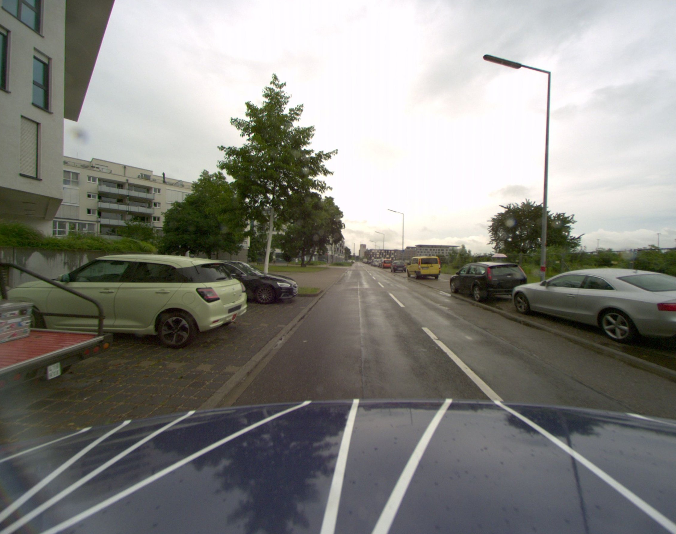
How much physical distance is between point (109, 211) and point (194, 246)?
1869 centimetres

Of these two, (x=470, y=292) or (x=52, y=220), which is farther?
(x=52, y=220)

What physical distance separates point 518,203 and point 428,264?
34.6 m

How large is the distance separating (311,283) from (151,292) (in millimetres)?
13141

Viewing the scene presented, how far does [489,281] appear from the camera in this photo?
32.1ft

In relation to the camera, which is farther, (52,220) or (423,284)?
(52,220)

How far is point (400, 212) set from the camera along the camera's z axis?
131 ft

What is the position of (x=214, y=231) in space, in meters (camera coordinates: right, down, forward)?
(-18.87, -5.47, 43.84)

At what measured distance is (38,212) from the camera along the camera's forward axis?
16954 millimetres

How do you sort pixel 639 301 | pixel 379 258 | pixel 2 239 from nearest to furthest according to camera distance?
pixel 639 301
pixel 2 239
pixel 379 258

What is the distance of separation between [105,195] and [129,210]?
468 cm

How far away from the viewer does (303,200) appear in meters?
12.9

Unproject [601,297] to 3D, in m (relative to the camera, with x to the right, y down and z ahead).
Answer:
(5.52, 0.64, 5.35)

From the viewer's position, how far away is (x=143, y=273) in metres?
4.84

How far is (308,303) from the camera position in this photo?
1034 centimetres

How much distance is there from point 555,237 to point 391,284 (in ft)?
113

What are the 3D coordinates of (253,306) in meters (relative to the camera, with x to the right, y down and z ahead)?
(-2.76, 1.31, 9.36)

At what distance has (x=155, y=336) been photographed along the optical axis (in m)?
4.60

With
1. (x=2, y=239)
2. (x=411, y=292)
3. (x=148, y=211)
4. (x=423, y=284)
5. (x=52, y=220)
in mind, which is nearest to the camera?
(x=2, y=239)

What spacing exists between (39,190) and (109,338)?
12025 mm

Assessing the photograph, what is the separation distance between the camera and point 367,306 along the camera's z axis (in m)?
9.73

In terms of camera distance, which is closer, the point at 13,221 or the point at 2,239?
the point at 2,239

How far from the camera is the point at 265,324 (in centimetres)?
717
